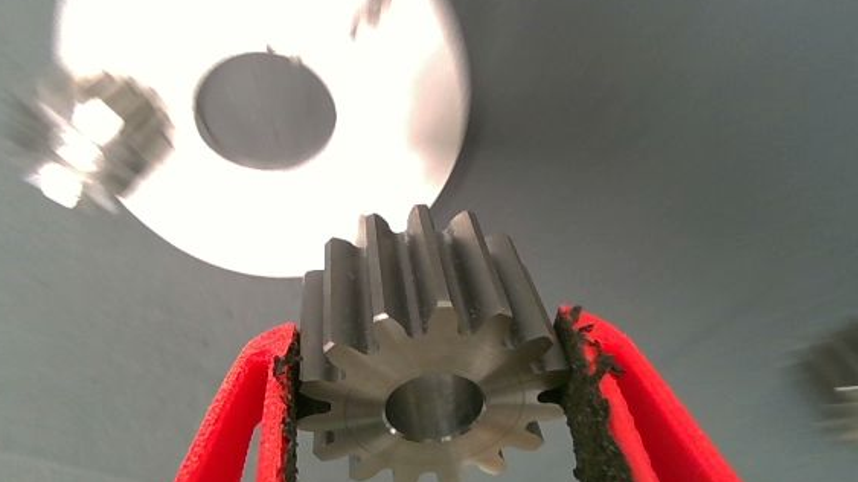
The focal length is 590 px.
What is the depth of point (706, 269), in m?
0.233
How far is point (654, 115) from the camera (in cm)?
20.4
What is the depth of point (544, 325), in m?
0.083
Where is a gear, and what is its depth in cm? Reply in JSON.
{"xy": [433, 353], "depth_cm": 8.2}
